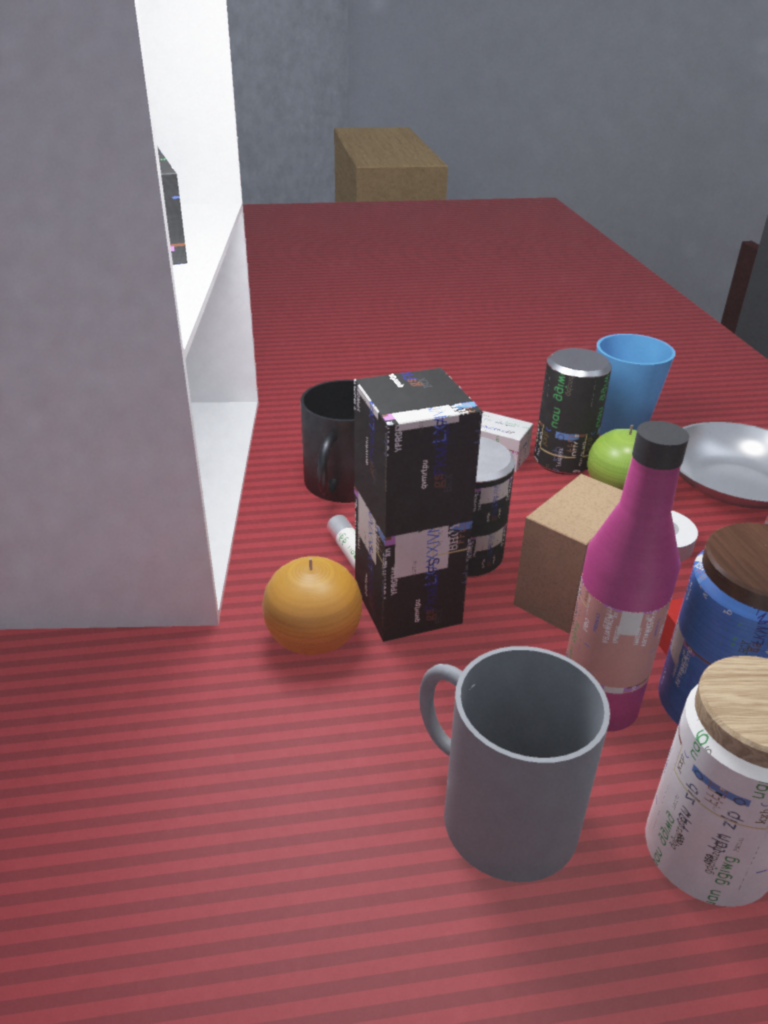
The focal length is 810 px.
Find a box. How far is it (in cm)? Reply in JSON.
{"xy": [561, 549], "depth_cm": 64.0}
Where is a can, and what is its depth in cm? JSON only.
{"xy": [571, 409], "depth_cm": 83.3}
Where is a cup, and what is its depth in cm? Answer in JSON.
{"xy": [633, 379], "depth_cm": 88.9}
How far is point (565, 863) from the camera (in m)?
0.502
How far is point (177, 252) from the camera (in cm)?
68.7
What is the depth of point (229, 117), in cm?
81.5
